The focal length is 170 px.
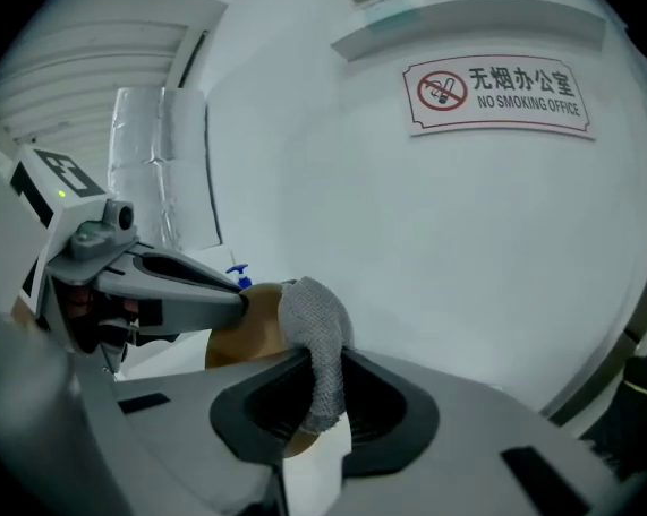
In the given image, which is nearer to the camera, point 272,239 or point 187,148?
point 272,239

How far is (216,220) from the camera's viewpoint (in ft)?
2.01

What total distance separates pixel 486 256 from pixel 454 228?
5.5cm

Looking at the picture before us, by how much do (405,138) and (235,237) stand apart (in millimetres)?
554

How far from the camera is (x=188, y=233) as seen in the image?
1.752ft

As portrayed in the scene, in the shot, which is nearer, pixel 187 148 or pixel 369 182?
pixel 369 182

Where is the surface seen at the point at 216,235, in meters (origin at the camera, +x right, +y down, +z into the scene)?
(-0.423, -0.088, 0.617)

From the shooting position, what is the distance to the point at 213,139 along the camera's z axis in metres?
0.51

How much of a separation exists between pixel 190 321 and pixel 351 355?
10.4cm

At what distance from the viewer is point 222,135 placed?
466mm

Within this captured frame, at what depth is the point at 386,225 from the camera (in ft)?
0.79

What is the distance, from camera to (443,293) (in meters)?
0.21

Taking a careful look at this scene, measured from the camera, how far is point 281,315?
111mm

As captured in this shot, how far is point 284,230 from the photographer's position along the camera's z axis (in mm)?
382

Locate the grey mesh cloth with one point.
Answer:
[318,324]

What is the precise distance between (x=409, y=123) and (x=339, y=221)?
184mm

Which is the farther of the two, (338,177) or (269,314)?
(338,177)

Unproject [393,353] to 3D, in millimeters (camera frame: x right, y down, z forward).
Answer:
(129, 178, 276)
